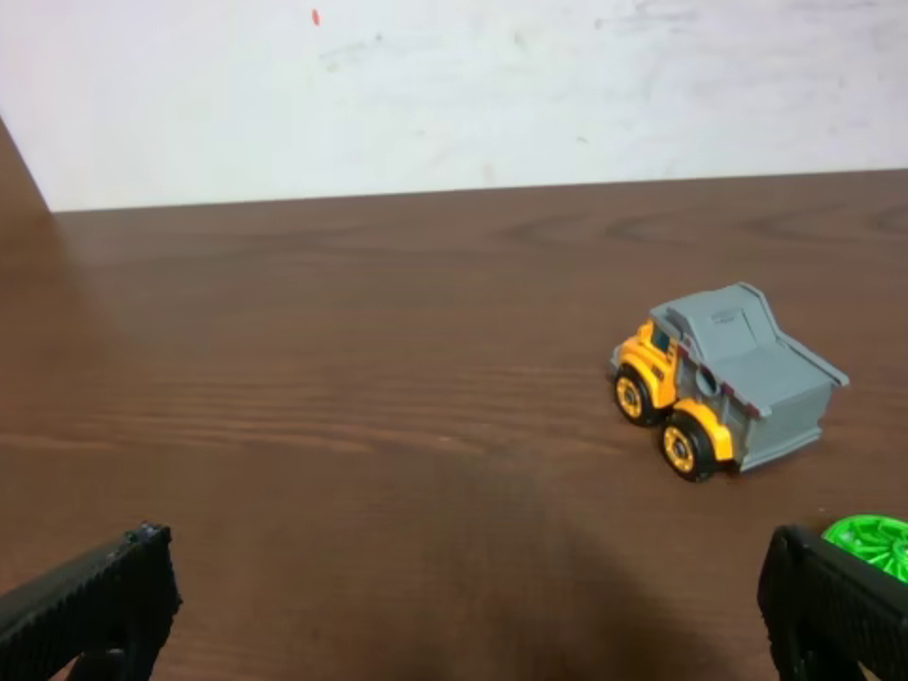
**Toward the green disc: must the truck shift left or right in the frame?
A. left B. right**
B. right

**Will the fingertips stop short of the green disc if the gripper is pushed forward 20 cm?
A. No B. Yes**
A. No

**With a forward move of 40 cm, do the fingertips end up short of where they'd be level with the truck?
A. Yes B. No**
B. No

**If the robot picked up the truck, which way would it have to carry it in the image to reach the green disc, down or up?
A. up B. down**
B. down

